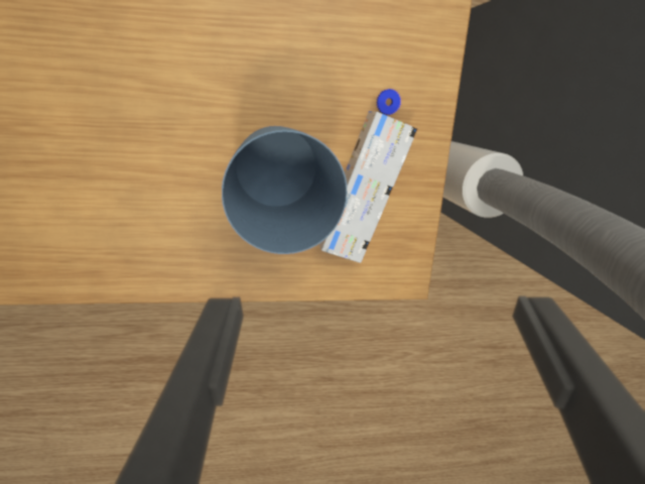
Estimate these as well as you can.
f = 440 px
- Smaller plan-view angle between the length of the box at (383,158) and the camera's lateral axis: 69 deg
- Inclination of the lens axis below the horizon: 69 deg
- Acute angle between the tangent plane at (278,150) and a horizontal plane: 0 deg
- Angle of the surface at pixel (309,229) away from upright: 2 deg
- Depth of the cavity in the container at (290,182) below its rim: 16 centimeters
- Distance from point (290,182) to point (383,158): 12 centimeters
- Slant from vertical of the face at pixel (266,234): 2 deg
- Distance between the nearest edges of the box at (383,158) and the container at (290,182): 3 centimeters
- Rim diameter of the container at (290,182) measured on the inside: 12 centimeters
